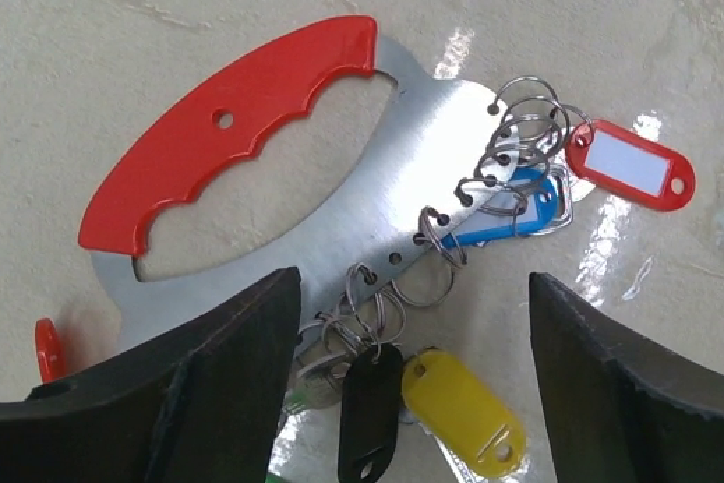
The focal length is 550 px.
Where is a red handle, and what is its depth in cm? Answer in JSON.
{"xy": [218, 127], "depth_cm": 17.8}
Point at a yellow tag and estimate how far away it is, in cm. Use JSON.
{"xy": [444, 395], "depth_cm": 17.6}
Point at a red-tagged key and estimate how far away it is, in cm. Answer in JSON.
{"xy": [634, 166], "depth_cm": 19.1}
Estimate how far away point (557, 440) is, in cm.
10.5
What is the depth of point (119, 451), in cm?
6.2
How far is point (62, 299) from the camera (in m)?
0.17
